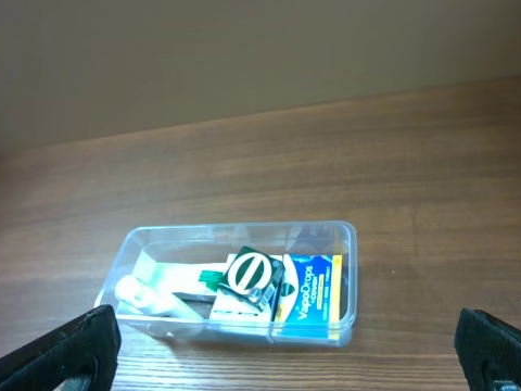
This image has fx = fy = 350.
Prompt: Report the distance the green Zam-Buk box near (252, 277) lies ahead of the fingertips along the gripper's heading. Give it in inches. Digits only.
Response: 11.1

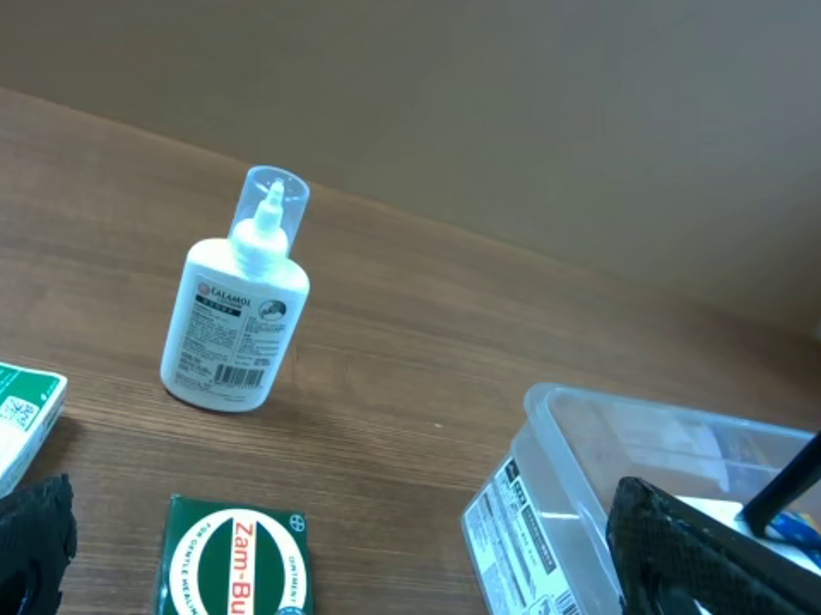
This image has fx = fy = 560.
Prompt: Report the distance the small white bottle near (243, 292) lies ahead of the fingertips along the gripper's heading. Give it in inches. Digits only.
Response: 6.7

